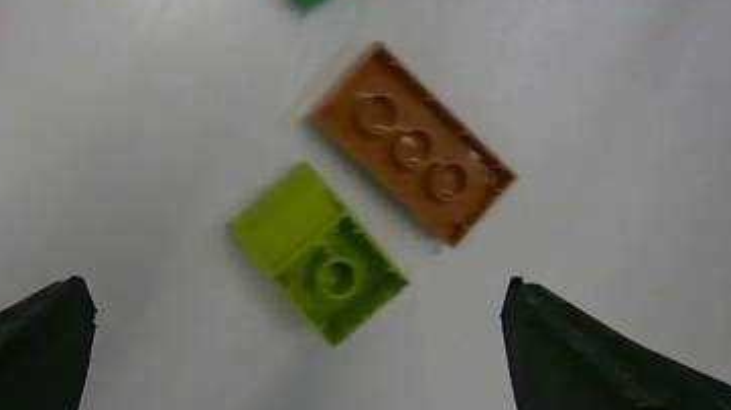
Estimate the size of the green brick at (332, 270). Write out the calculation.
Real size ~ 5.0 cm
Endpoints: (264, 193), (371, 315)
Apparent size = sqrt((371 - 264)**2 + (315 - 193)**2) = 162 px
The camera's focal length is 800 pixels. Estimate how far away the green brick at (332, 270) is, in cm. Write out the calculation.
Depth = focal length * real size / apparent size = 800 * 5.0 / 162 = 24.7 cm
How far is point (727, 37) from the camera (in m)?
0.274
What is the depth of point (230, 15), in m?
0.241
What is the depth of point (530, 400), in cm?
13.4
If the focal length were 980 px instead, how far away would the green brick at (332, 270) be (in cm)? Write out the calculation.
Depth = focal length * real size / apparent size = 980 * 5.0 / 162 = 30.2 cm
